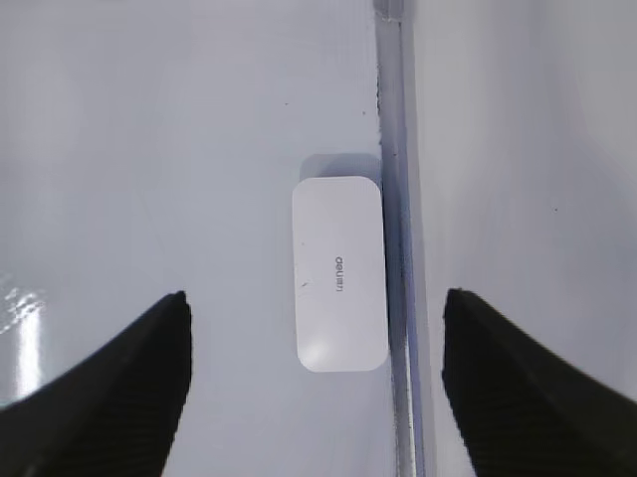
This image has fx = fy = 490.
1. Estimate the camera's range to the surface at (x=406, y=112).
14.3 inches
2. What is the direct line distance between the surface at (x=323, y=211) and the surface at (x=406, y=112)?
3.9 inches
3. Report the depth value at the surface at (x=583, y=217).
14.0 inches
4. Find the distance between the surface at (x=277, y=123) and the camera.
14.5 inches
